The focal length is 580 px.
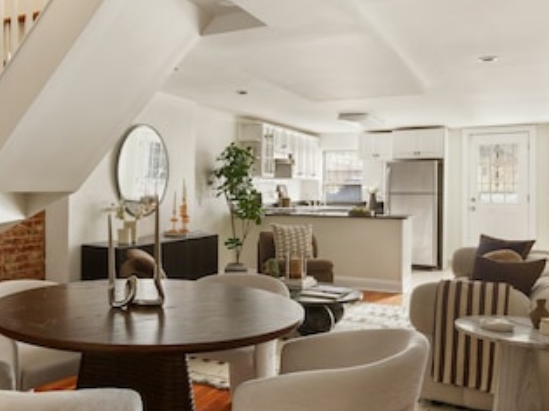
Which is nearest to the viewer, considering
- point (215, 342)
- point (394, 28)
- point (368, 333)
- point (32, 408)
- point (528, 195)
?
point (32, 408)

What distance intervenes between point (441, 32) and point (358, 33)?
0.60 meters

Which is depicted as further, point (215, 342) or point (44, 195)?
point (44, 195)

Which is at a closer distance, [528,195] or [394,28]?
[394,28]

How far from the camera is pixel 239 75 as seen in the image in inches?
204

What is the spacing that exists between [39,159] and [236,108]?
14.0 ft

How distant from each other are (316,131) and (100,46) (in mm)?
7932

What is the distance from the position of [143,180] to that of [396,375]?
15.4 ft

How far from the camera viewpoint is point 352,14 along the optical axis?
335 centimetres

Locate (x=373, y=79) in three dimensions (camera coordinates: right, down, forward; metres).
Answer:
(0.84, -1.11, 5.28)

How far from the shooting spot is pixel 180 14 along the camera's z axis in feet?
10.9

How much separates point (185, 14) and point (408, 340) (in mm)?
2287

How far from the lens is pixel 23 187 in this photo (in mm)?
3627

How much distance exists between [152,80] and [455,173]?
25.0ft

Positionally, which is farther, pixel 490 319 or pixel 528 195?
pixel 528 195

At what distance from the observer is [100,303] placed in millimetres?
2203

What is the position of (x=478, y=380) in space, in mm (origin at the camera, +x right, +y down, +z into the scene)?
(1112, 975, 3521)

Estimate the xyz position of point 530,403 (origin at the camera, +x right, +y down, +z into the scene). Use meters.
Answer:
(1.15, 0.90, 2.92)

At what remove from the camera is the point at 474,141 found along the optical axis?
1019 centimetres

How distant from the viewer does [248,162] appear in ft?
25.9

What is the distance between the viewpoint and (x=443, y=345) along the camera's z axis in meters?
3.57

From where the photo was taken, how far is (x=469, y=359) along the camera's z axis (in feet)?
11.6

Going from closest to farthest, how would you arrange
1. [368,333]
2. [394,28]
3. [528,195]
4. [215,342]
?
[215,342] → [368,333] → [394,28] → [528,195]
